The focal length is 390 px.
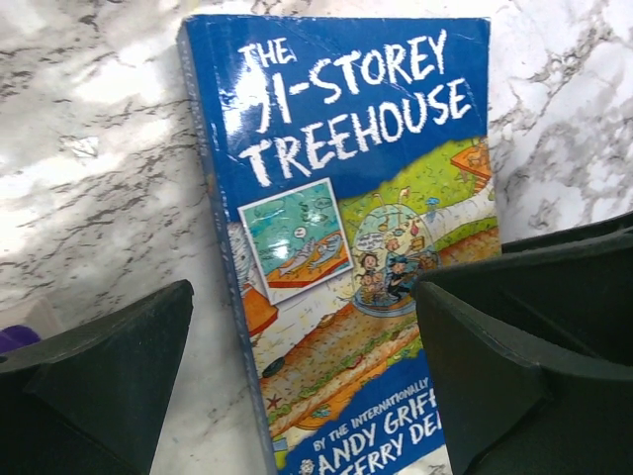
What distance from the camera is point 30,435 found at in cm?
6.7

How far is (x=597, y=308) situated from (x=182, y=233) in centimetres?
14.7

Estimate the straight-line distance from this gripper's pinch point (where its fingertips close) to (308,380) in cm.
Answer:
3.7

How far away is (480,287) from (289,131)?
3.58 inches

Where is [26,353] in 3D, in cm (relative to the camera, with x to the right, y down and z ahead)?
(-6.2, 2.3, 8.0)

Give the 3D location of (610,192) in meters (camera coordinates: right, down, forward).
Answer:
(0.222, -0.038, 0.292)

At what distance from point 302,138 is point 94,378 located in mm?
101

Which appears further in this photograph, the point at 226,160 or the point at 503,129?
the point at 503,129

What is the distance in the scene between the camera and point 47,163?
129mm

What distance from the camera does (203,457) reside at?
0.161m

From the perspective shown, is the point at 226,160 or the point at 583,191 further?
the point at 583,191

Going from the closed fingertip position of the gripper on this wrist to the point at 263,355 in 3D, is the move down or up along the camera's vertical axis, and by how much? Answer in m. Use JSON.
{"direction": "down", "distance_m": 0.024}

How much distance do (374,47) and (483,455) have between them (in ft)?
0.473

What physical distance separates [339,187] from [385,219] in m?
0.025

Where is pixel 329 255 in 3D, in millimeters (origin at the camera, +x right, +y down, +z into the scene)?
(4, 5, 154)

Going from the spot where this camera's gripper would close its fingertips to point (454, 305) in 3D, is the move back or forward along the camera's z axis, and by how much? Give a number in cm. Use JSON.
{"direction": "back", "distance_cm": 3.3}

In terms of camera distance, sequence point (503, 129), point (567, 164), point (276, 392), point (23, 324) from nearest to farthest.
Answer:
1. point (23, 324)
2. point (276, 392)
3. point (503, 129)
4. point (567, 164)

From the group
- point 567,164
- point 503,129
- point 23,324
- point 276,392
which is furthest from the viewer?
point 567,164

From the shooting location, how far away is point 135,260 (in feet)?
0.473

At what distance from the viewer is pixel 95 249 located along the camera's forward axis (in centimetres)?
13.8

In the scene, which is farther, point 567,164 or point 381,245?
point 567,164

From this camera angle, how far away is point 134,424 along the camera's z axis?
0.339 ft

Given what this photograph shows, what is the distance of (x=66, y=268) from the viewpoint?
0.440 feet

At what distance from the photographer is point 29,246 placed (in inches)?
5.07

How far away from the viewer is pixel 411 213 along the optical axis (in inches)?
6.68

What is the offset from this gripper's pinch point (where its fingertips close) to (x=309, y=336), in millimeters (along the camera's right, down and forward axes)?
(2, 18, 4)

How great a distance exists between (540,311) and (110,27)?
179 millimetres
